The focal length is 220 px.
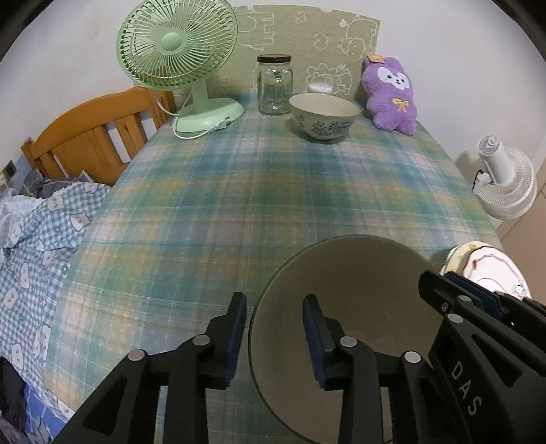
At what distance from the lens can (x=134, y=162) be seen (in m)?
0.360

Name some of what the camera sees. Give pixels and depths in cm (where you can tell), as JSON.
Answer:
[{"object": "purple plush toy", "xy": [391, 93], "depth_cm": 38.4}, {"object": "grey glass plate", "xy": [359, 314]}, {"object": "plaid table", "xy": [270, 192], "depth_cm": 28.7}, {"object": "green desk fan", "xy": [177, 40]}, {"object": "glass jar", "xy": [274, 86]}]

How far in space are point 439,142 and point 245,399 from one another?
857 mm

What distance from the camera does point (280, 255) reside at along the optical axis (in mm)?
226

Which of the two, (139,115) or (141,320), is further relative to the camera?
(139,115)

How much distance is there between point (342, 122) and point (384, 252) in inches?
10.21

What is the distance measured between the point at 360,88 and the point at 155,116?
593 mm

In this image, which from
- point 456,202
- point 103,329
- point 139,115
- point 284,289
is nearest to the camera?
point 284,289

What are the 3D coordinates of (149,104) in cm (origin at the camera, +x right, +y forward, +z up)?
(-36.0, 50.5, 35.6)

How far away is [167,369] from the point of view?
0.058 m

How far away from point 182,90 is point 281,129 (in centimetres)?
35.9

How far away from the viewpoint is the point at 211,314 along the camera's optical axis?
7.32 inches

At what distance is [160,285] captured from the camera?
0.203 meters

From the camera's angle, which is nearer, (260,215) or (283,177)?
(260,215)

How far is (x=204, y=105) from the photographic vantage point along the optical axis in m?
0.433

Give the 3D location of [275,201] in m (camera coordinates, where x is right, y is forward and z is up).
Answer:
(0.003, 0.276, 0.026)

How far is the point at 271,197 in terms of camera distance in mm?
282

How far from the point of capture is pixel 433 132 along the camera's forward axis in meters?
0.542
